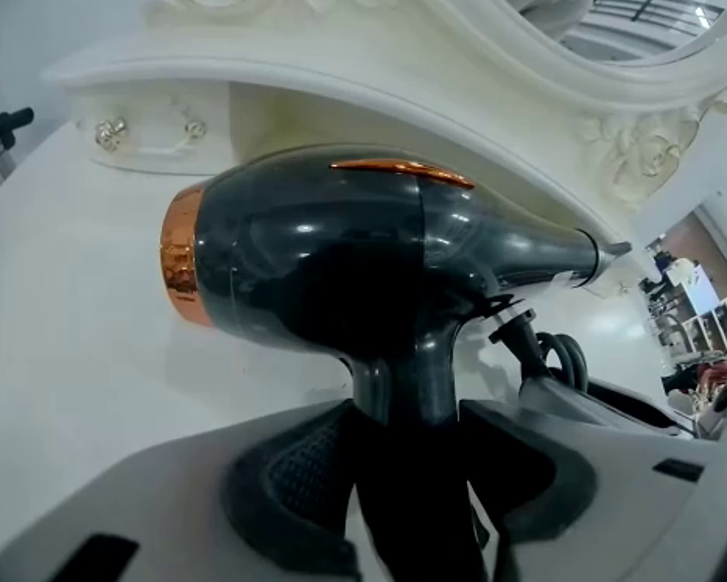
Prompt: Estimate how far from the lens the surface at (235, 265) is. Tell me briefly.
Response: The surface at (235, 265) has a depth from the camera of 7.8 cm.

Prompt: Estimate how far from the lens the surface at (301, 232) is. Tell me briefly.
Response: The surface at (301, 232) has a depth from the camera of 7.6 cm.

Prompt: Estimate how far from the lens the surface at (226, 157) is. Tell me briefly.
Response: The surface at (226, 157) has a depth from the camera of 14.8 cm.

Prompt: Estimate how far from the lens the surface at (200, 235) is. Tell me briefly.
Response: The surface at (200, 235) has a depth from the camera of 7.7 cm.

Prompt: Estimate how far from the lens the surface at (383, 192) is. Tell me briefly.
Response: The surface at (383, 192) has a depth from the camera of 7.6 cm.

